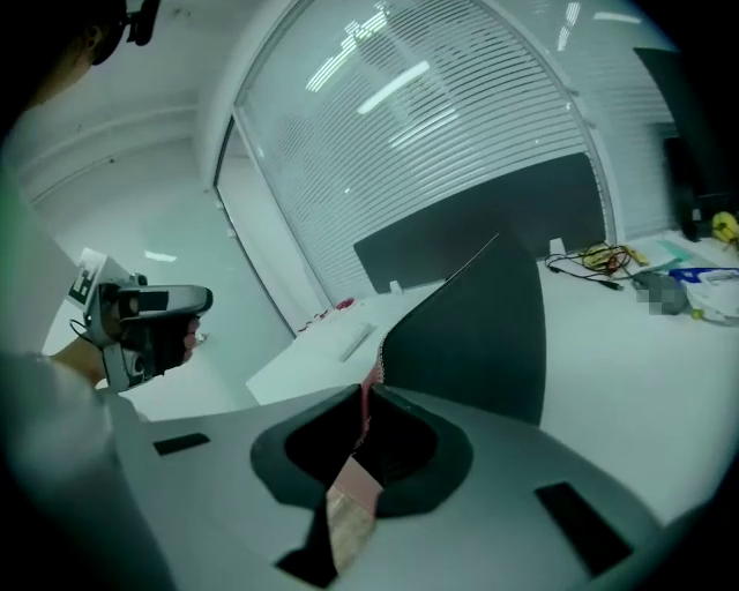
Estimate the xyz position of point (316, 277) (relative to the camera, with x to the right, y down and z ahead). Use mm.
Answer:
(-299, -112, 955)

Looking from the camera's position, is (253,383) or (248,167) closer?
(253,383)

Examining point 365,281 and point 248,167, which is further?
point 248,167

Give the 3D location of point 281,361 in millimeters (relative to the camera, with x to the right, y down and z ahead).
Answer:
(-331, 241, 587)

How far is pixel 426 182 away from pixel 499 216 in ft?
0.774

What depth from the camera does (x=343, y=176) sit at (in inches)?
23.21

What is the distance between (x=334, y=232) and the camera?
2.453 ft

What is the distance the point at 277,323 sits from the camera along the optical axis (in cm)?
160.1

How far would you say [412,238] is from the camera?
53.6cm

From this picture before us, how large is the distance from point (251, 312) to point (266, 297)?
0.664ft

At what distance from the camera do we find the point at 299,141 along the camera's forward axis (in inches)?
23.41

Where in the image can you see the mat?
[485,336]

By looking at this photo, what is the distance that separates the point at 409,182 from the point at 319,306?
189.3 centimetres

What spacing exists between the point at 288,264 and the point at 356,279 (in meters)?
1.466

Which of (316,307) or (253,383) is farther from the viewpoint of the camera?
(316,307)

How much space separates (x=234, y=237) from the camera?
137.3 centimetres

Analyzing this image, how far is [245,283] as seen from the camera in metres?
1.430

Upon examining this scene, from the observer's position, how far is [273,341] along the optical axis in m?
1.564
